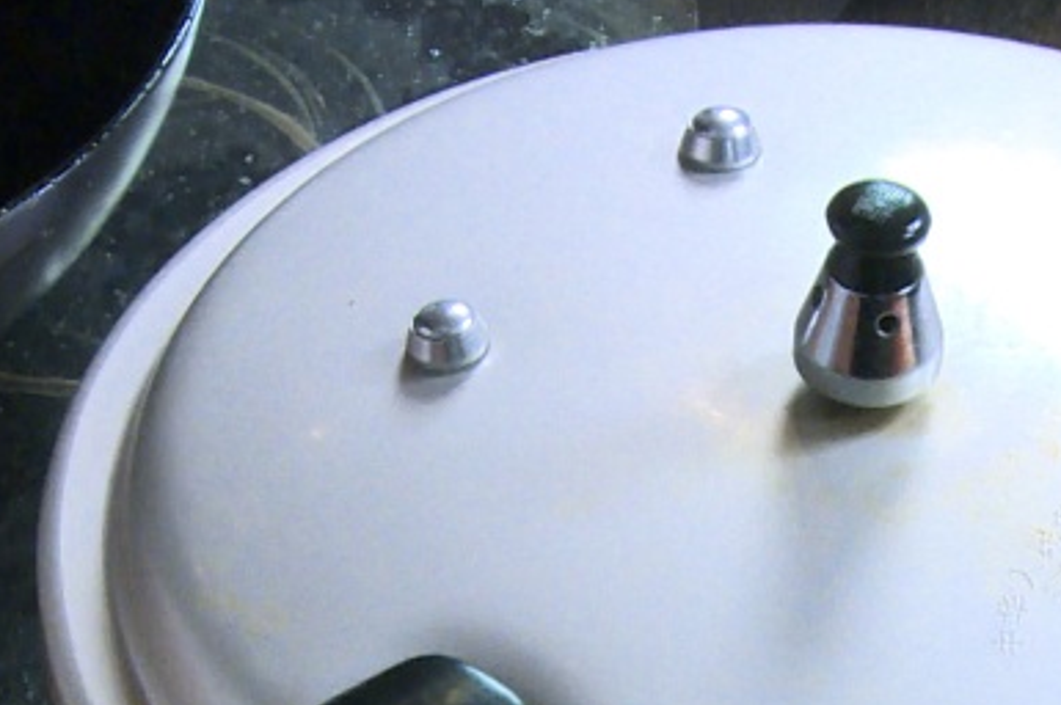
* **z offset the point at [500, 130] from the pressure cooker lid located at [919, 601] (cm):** 10.4
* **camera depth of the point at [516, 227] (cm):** 65.0
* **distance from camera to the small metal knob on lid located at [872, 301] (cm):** 58.2
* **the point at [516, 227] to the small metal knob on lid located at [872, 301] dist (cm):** 10.2
